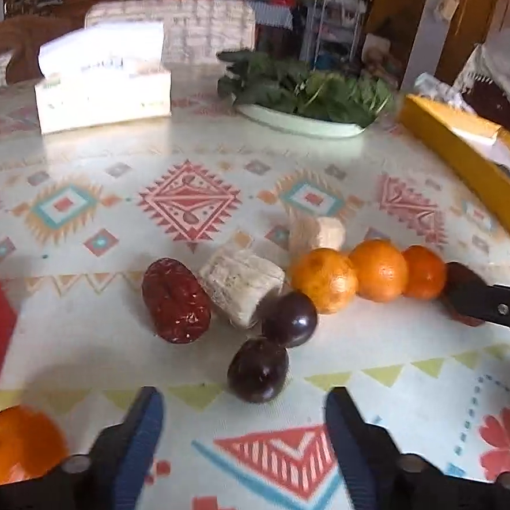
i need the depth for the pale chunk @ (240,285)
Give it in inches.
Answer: 6.0
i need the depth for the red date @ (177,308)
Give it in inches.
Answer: 5.9
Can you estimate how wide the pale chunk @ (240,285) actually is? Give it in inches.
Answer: 1.2
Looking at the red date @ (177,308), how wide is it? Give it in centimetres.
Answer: 2.6
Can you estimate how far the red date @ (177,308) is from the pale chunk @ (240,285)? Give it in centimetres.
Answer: 2.9
